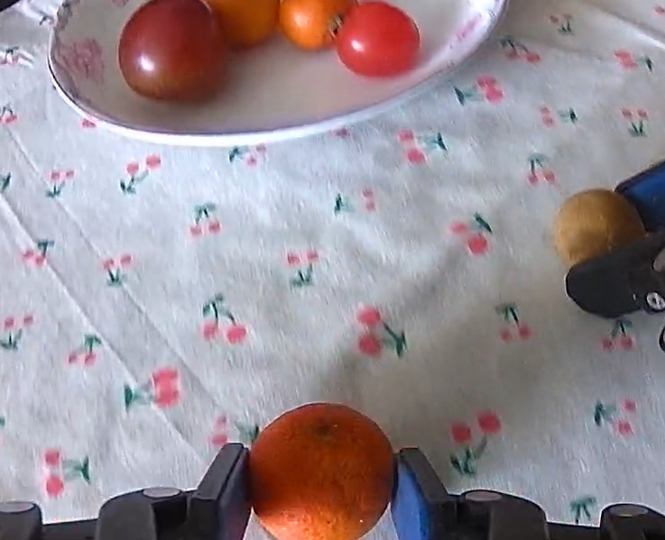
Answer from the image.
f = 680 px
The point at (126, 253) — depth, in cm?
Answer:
The point at (126, 253) is at a depth of 21.5 cm.
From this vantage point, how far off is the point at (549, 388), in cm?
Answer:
The distance from the camera to the point at (549, 388) is 17.5 cm.
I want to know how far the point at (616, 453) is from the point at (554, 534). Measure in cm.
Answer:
Straight-line distance, the point at (616, 453) to the point at (554, 534): 7.4 cm.
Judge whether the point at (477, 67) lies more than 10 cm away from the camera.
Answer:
Yes.
